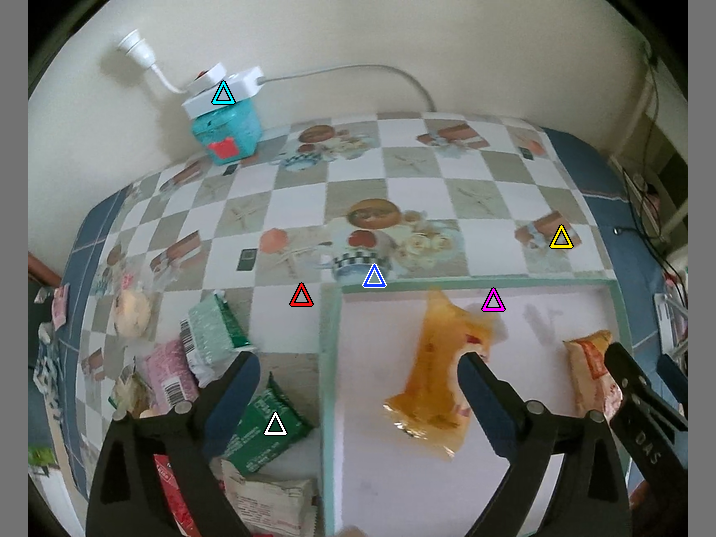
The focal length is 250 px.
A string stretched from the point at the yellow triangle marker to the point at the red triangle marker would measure 293 millimetres.
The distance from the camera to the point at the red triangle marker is 221 millimetres.
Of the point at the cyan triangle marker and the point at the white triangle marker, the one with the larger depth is the point at the cyan triangle marker.
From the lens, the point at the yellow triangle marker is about 218 millimetres away.
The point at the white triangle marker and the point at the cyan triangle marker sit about 360 millimetres from each other.
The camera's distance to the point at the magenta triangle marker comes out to 199 millimetres.
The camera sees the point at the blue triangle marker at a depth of 222 millimetres.
